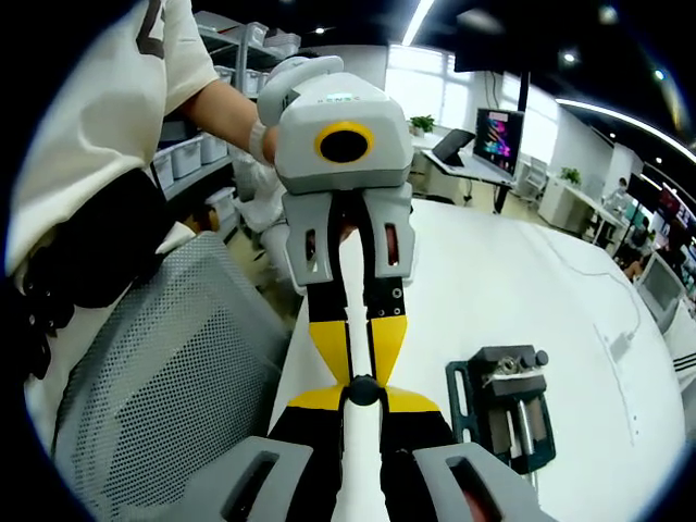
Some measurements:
Depth reading at the point at (461,218)? (Unit: millimeters) A rough figure will do. Spell it out.

Five hundred forty-six millimetres

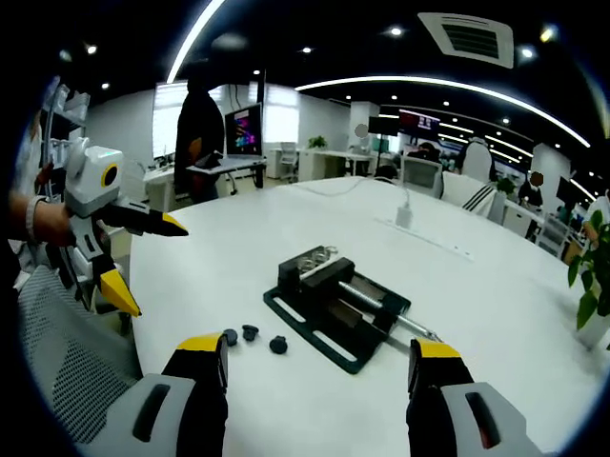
Depth reading at the point at (155,159)? (Unit: millimeters) A rough figure will do. Spell it out.

Two thousand eight hundred nine millimetres

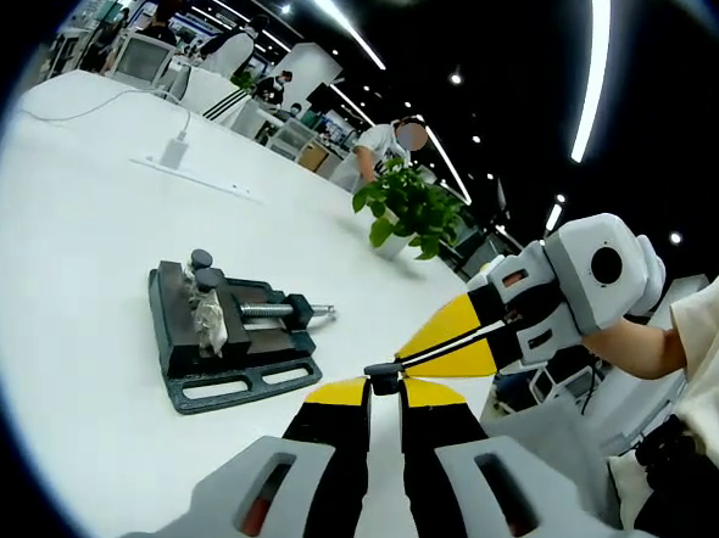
Depth reading at the point at (312,61)? (Unit: millimeters) A rough figure will do. Spell it out.

Four thousand three hundred sixty-four millimetres

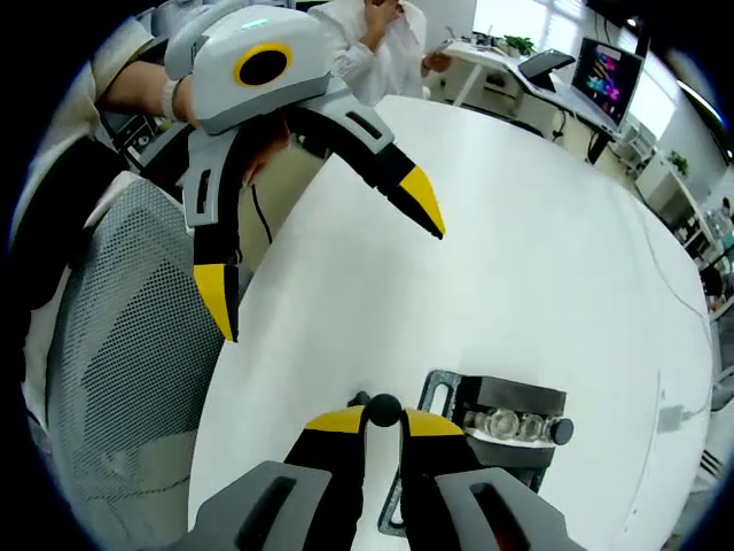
Depth reading at the point at (323,251)? (Unit: millimeters) A rough figure will do. Spell it out.

Two hundred twenty-four millimetres

